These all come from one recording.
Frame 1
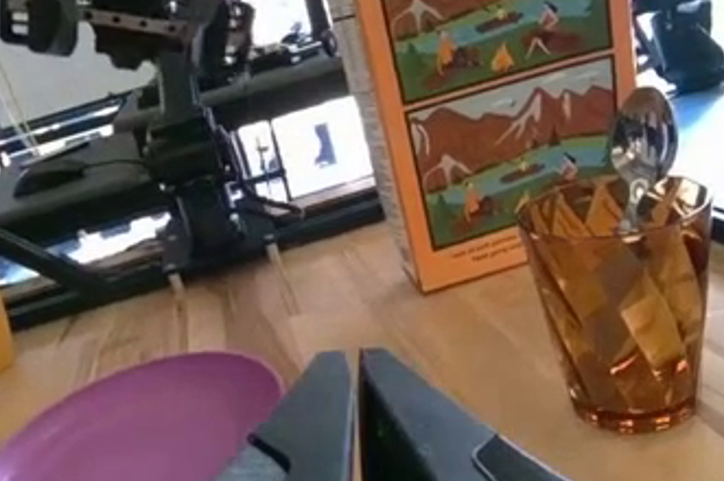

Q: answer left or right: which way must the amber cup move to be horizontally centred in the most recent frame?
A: Left.
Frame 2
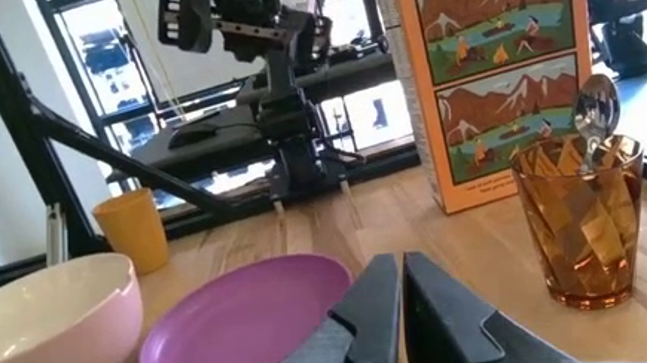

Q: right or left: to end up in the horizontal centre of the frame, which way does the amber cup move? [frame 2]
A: Left.
